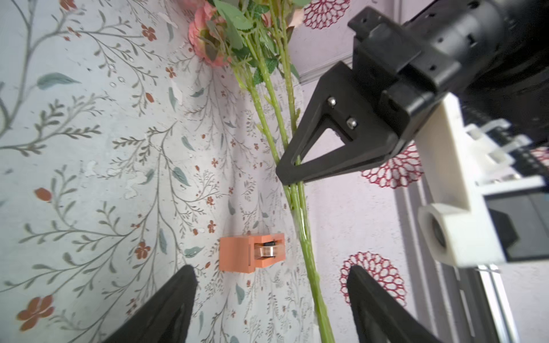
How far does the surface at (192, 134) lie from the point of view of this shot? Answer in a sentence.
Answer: In this image, the depth of the surface at (192, 134) is roughly 0.282 metres.
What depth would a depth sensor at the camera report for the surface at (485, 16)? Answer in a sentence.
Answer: From the viewpoint of this photo, the surface at (485, 16) is 0.111 metres away.
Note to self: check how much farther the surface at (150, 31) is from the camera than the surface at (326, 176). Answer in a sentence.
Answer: The additional distance from the camera to the surface at (150, 31), beyond the surface at (326, 176), is 0.101 metres.
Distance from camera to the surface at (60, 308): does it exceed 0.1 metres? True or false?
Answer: true
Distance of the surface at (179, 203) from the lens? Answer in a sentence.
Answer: The surface at (179, 203) sits 0.248 metres from the camera.
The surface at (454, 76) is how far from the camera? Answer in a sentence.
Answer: From the lens, the surface at (454, 76) is about 0.092 metres away.
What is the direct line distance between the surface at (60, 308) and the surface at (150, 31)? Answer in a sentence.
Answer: From the surface at (60, 308) to the surface at (150, 31) it is 0.284 metres.
